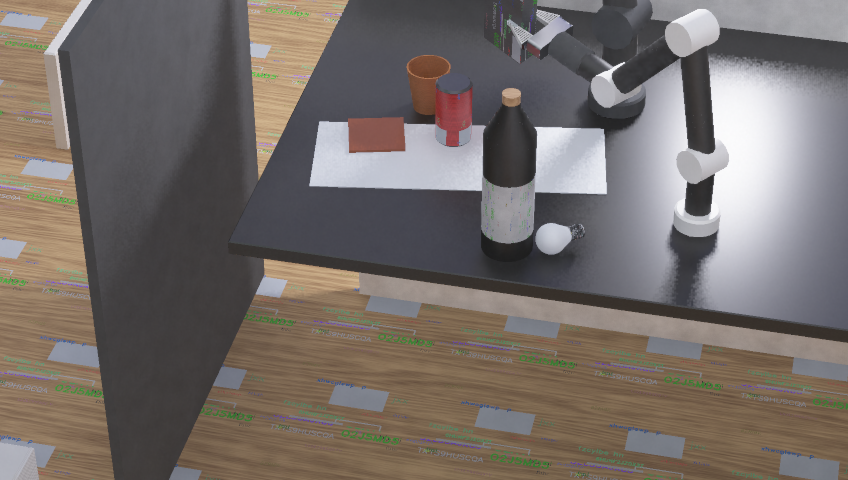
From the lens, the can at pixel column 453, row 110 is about 3.6 metres away.
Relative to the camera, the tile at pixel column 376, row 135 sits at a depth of 3.7 metres.
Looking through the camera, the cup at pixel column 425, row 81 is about 3.7 metres away.
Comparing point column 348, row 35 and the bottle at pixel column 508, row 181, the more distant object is point column 348, row 35.
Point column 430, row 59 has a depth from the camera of 3.7 metres.
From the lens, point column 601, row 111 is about 3.7 metres away.
